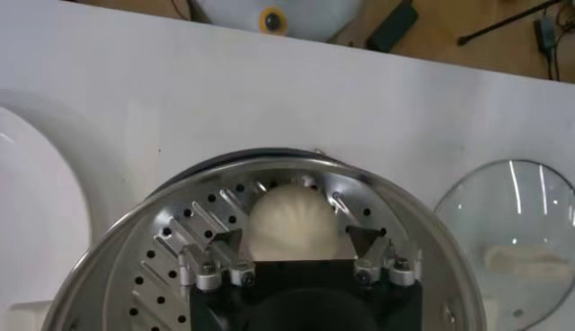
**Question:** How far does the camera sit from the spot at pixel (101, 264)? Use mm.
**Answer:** 205mm

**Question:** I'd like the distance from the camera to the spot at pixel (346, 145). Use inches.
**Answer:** 16.2in

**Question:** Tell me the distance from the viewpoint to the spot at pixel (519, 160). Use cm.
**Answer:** 45.7cm

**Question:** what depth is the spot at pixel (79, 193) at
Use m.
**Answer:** 0.344m

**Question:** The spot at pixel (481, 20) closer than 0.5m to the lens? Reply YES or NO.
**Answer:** NO

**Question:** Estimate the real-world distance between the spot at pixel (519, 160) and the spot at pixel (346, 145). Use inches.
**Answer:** 11.2in

